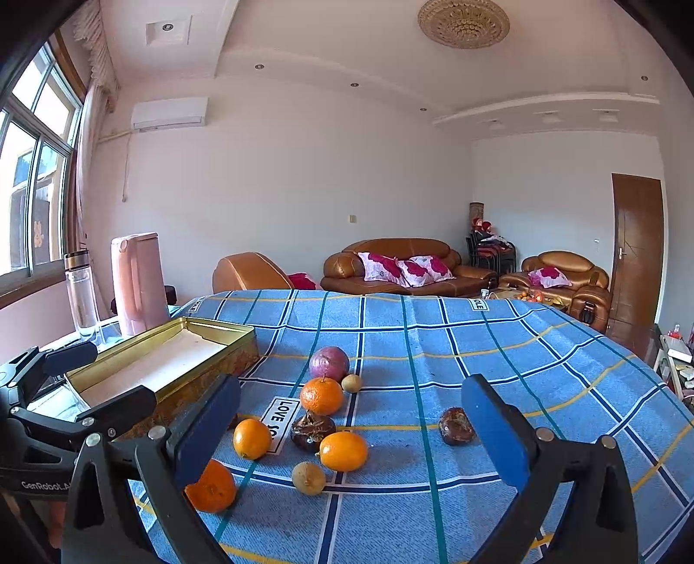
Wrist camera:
Is it the case that the point at (321, 113) is closer to the camera than the point at (531, 217)?
A) Yes
B) No
A
Give me the range from the camera to the point at (481, 239).
A) 3.6 metres
B) 6.3 metres
C) 2.1 metres
A
I need to know which is nearer the camera, the point at (140, 321) or the point at (245, 463).
A) the point at (245, 463)
B) the point at (140, 321)
A
Is the point at (496, 335) less than 1 metre away from where the picture was taken?
A) Yes
B) No
A
What is the distance between the camera and the point at (468, 114)?
A) 2.9 metres
B) 0.4 metres
C) 0.8 metres
D) 1.5 metres
A
Q: distance between the point at (468, 114) and the point at (531, 217)?
A) 1.1 metres
B) 1.8 metres
B
